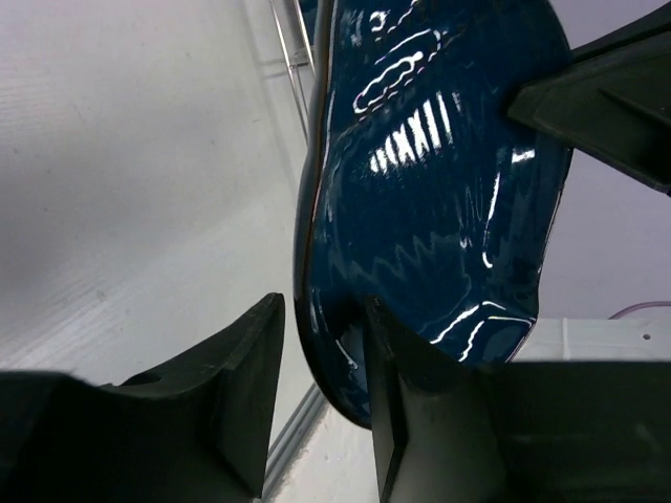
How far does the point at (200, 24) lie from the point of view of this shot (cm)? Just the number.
30.9

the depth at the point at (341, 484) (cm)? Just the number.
48.3

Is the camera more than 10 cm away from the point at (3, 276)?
Yes.

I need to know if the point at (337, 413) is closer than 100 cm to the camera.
Yes.

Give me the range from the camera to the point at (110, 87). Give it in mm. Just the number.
245

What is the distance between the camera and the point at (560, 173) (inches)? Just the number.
7.3

